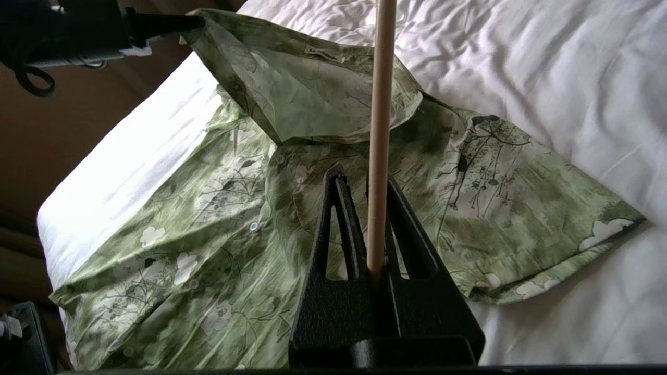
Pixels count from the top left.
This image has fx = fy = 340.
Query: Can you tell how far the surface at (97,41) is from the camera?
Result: 13.7 inches
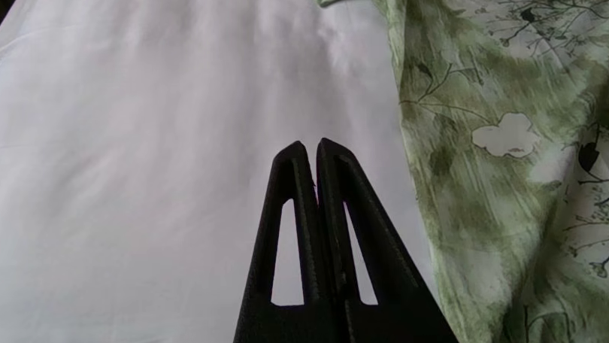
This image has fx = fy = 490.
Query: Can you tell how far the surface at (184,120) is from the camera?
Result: 15.2 inches
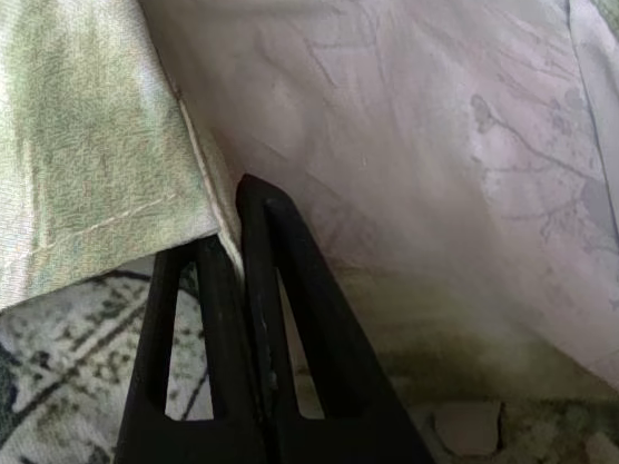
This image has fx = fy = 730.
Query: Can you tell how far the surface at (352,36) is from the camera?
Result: 8.0 inches
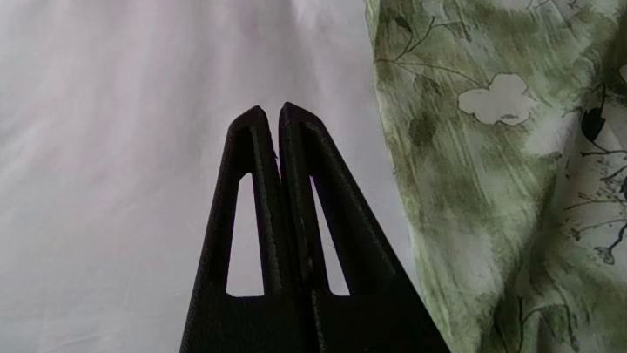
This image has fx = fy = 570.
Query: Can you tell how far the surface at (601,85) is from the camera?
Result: 14.5 inches
